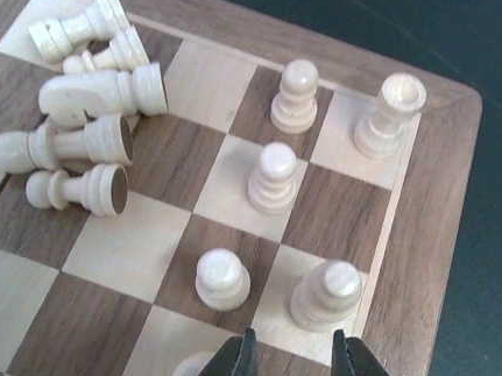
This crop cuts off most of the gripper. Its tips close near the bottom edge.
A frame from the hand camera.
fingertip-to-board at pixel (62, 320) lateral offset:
Left 6.8 cm
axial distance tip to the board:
3.1 cm
